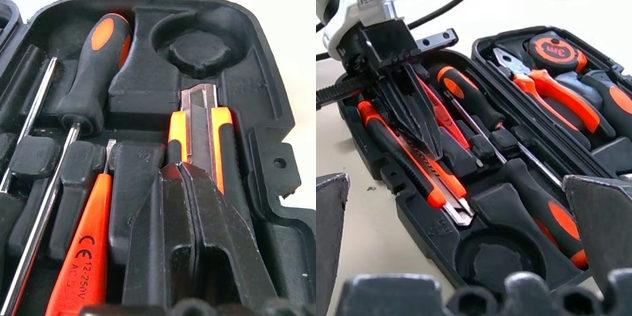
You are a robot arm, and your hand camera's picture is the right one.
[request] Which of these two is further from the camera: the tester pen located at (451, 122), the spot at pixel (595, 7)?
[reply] spot at pixel (595, 7)
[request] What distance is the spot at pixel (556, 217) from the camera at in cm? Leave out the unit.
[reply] 24.5
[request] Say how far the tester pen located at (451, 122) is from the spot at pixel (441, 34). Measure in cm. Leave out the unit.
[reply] 7.8
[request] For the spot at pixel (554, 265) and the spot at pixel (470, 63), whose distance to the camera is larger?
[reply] spot at pixel (470, 63)
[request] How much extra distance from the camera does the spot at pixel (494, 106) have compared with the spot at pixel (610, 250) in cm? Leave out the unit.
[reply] 24.1
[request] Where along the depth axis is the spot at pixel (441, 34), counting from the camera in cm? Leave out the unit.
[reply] 30.1
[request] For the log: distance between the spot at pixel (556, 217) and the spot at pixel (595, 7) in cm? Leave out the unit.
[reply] 39.0
